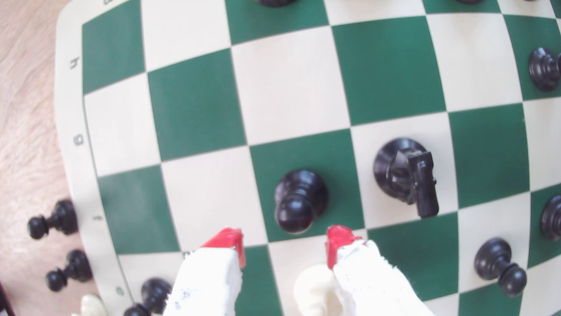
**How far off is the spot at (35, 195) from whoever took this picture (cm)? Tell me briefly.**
Estimated at 15.0 cm.

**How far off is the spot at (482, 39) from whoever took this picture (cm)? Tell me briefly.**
Estimated at 11.6 cm.

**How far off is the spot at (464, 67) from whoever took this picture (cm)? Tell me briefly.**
Estimated at 11.9 cm.

